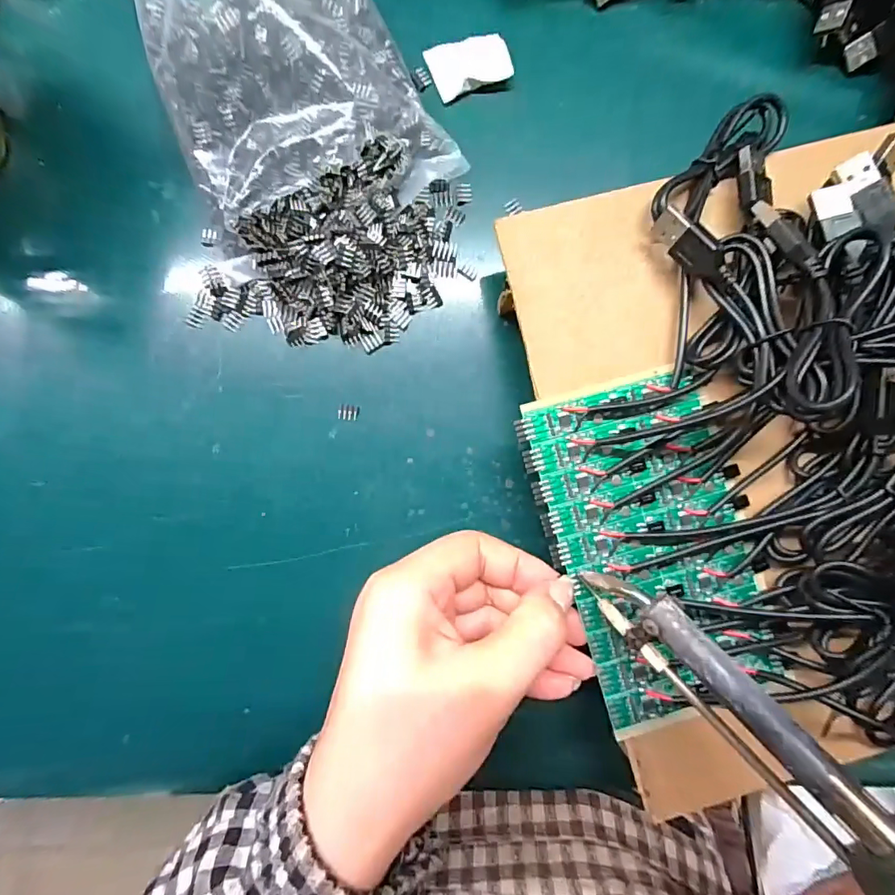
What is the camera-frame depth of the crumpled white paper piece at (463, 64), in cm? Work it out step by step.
Edges: (431, 79), (508, 49)
Physical size across the line of sight ≈ 4.2 cm
Apparent size = √((508 − 431)² + (79 − 49)²) = 83 px
Focal length ≈ 480 px
Distance = focal length × physical size ÷ apparent size = 480 × 4.2 ÷ 83 = 24.3 cm
